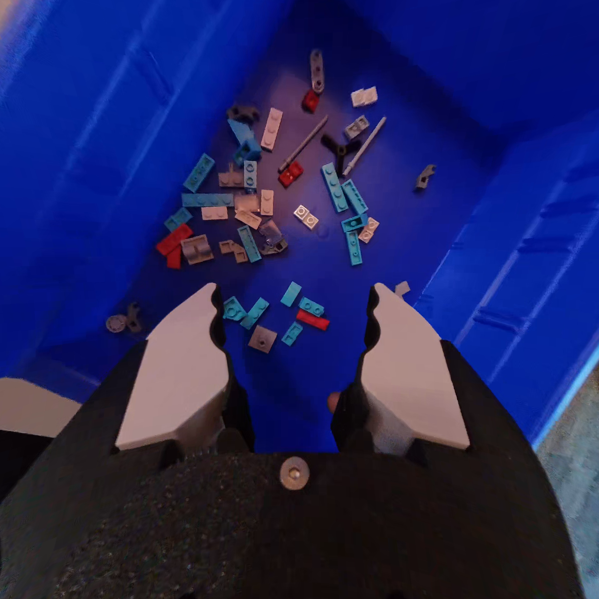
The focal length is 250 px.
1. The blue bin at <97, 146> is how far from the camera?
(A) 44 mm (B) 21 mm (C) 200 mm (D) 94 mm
D
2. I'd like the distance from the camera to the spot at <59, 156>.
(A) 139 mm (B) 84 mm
B
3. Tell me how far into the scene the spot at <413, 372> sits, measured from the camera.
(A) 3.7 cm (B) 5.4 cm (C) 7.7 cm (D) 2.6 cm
C
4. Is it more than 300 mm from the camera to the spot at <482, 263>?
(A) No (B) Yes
A
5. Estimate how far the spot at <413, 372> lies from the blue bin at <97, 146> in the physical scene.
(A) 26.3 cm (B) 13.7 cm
B
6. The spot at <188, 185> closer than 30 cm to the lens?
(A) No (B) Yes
B
